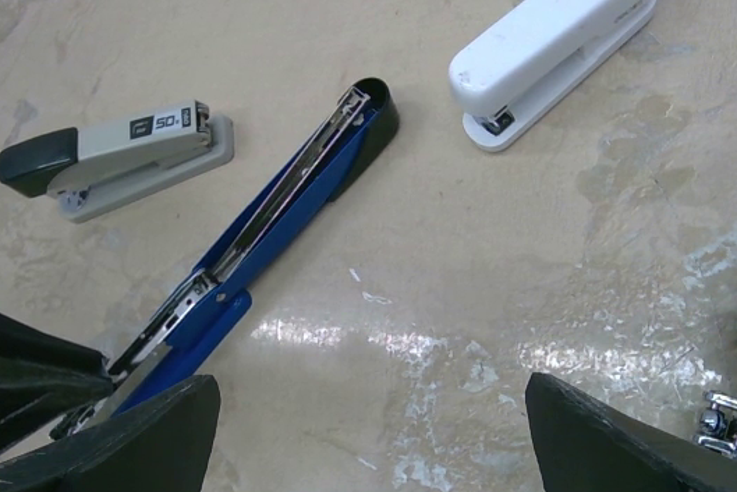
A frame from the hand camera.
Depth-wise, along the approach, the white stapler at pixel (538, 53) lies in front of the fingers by 16 centimeters.
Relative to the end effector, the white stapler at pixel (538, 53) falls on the right.
